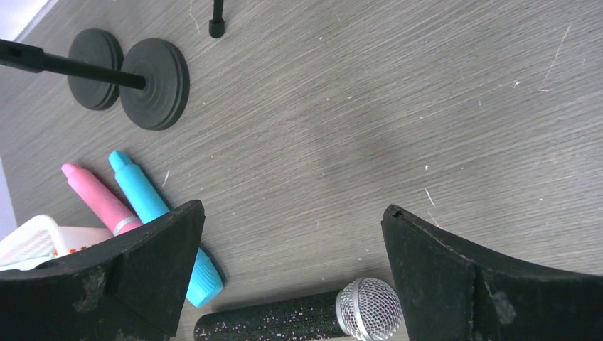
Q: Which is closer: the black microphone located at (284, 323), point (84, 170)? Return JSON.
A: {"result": "black microphone located at (284, 323)"}
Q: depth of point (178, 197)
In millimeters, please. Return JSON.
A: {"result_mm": 385}
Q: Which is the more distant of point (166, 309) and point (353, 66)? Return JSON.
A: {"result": "point (353, 66)"}
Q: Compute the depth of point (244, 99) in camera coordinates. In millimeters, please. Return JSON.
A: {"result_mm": 330}
